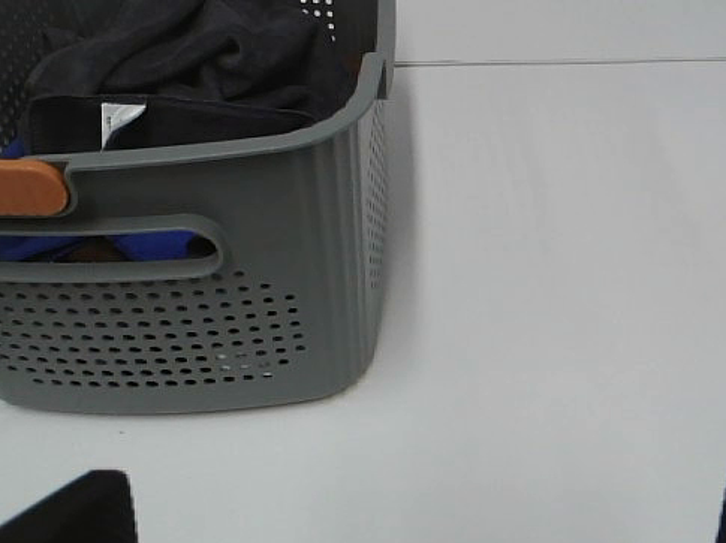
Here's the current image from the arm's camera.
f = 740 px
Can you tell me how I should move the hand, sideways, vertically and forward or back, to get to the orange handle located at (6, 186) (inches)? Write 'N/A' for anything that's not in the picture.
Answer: Left: 6.3 inches, up: 0.8 inches and forward: 7.5 inches.
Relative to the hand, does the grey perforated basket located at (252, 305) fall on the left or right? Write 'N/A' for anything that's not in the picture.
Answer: Left.
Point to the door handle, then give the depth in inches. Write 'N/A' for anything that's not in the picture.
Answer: N/A
